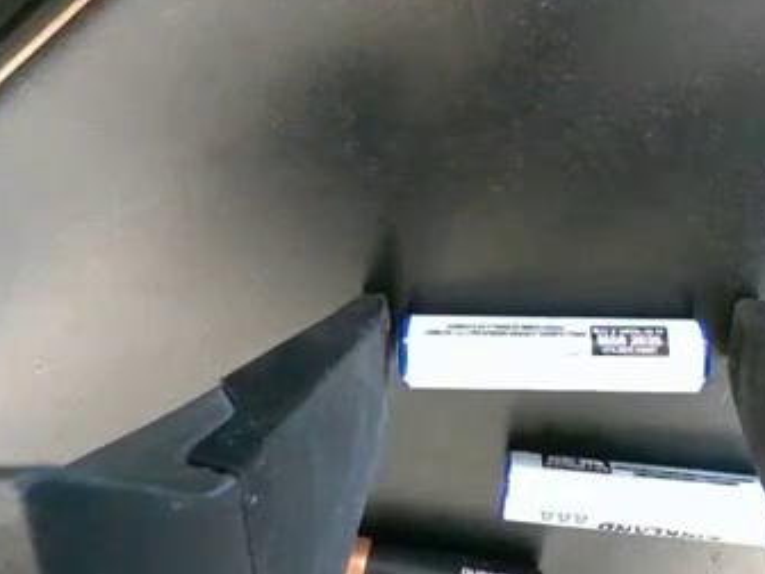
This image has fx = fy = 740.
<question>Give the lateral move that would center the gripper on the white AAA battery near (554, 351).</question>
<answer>Left: 0.001 m.</answer>
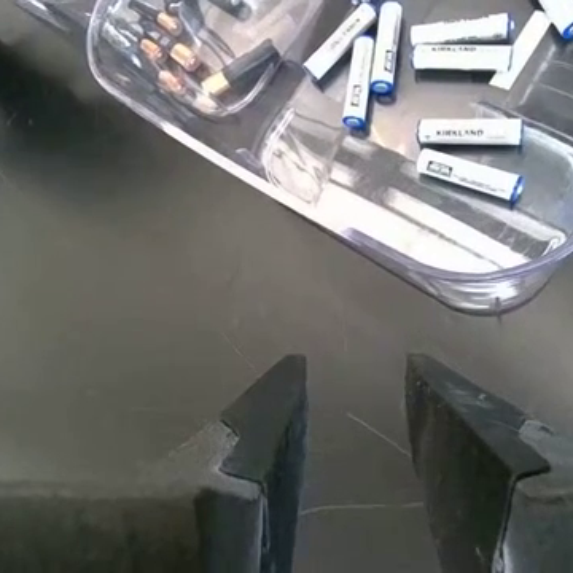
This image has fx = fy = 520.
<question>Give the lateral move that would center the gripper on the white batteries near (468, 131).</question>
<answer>Right: 0.058 m.</answer>
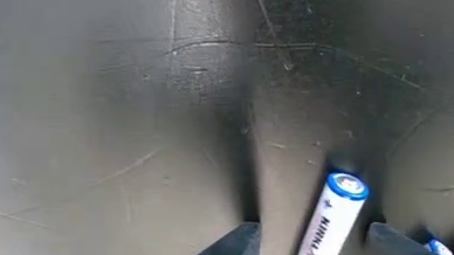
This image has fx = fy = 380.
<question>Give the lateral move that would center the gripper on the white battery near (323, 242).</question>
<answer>Right: 0.002 m.</answer>
